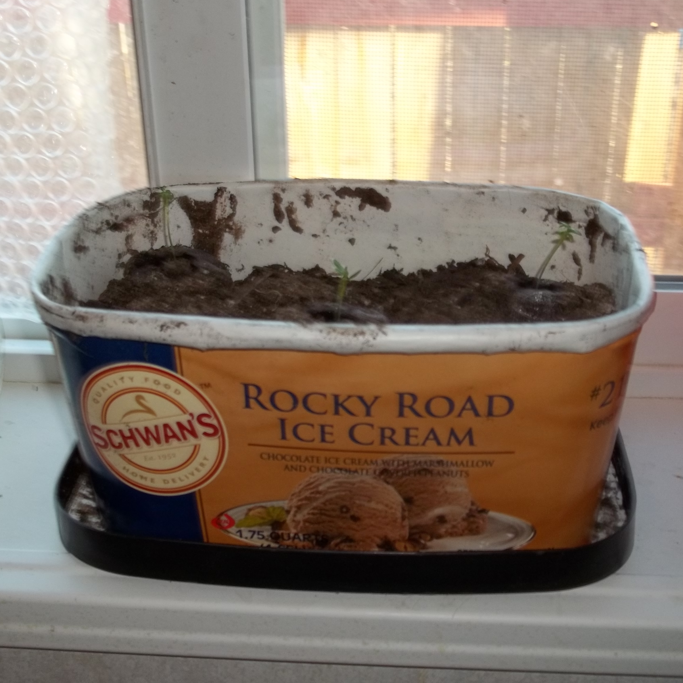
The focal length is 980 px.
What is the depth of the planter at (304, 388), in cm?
33.4
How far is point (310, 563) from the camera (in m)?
0.348
